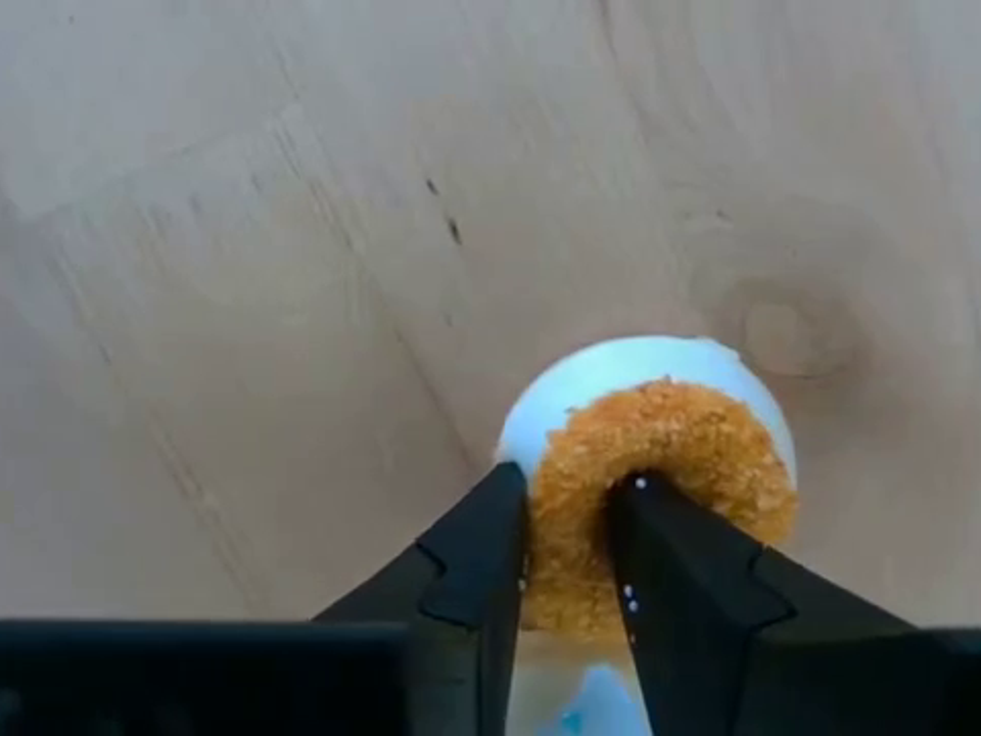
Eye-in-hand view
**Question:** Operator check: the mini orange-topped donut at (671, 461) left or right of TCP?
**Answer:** right

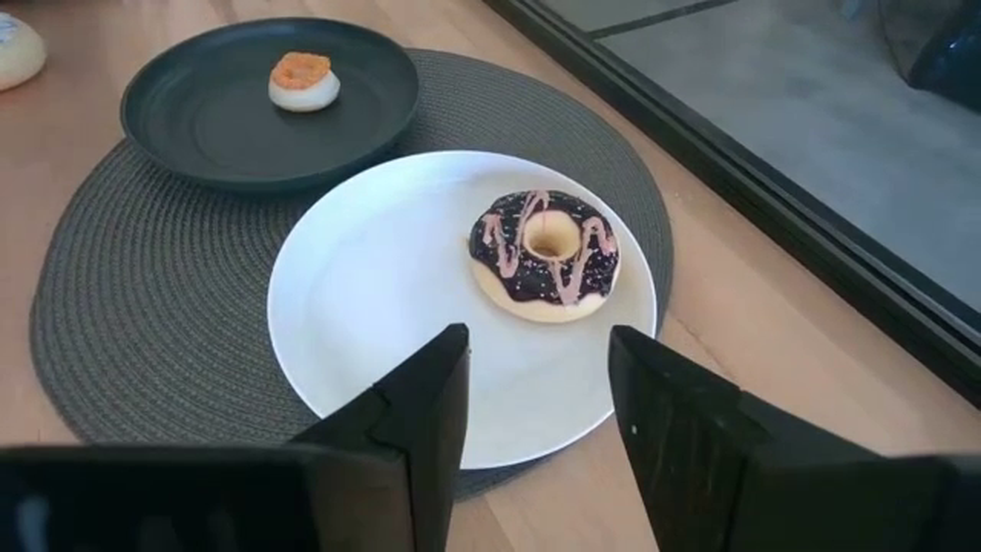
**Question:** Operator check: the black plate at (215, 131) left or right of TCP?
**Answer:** left

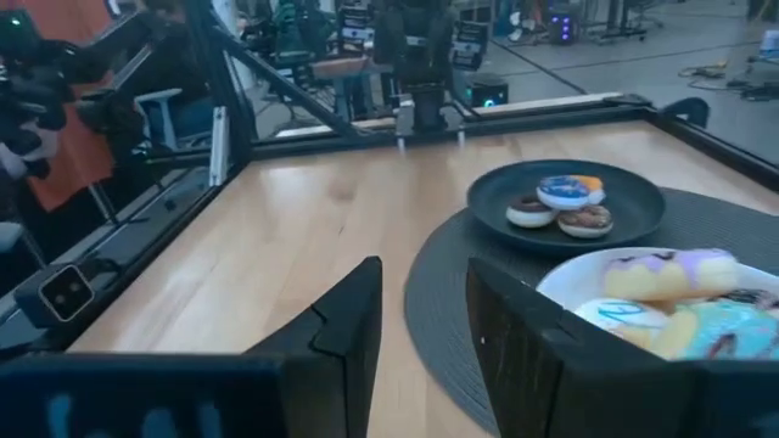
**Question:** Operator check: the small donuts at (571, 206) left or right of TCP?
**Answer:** right

